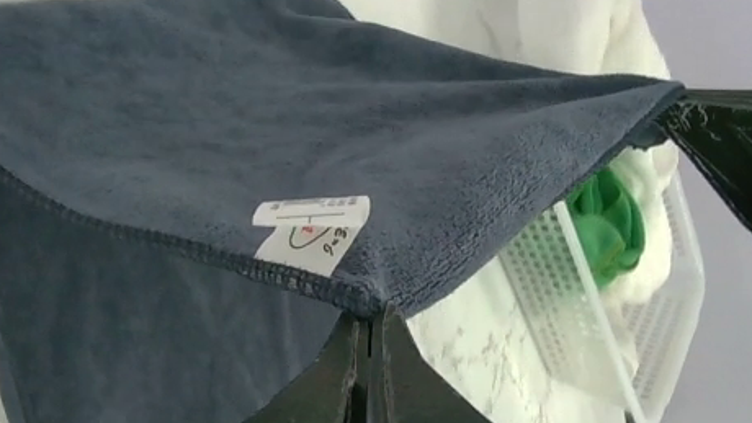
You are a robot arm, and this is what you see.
Question: Distance the end effector must still advance to draw level with the small white label at (344, 211) in inches?
Answer: About 1.8 in, forward only.

Question: Distance the end effector must still advance to draw level with the green towel at (617, 253) in inches?
Answer: About 10.1 in, forward only.

Question: Distance the end effector must still advance to draw level with the dark navy towel at (94, 147) in inches?
Answer: About 5.3 in, forward only.

